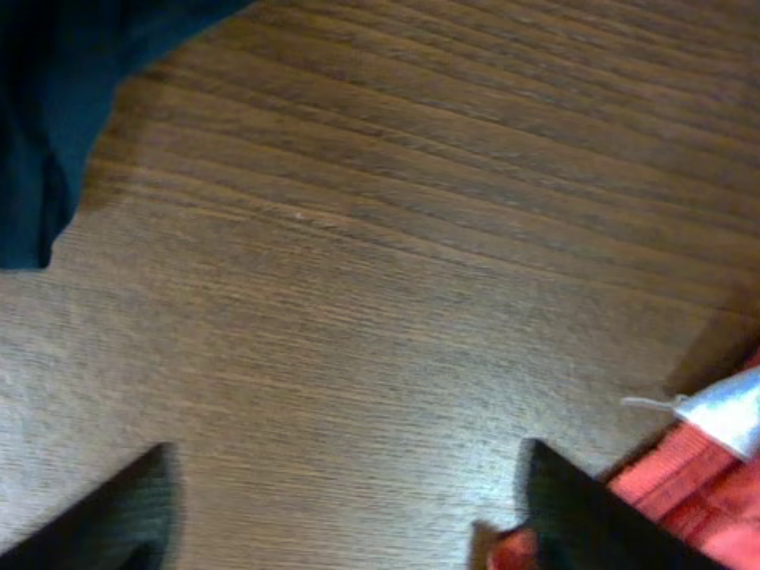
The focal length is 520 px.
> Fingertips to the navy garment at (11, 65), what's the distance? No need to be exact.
The navy garment at (11, 65) is located 9 centimeters from the end effector's fingertips.
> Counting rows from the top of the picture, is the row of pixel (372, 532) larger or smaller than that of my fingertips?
The row number is larger for pixel (372, 532).
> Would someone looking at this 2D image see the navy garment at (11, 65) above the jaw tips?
Yes.
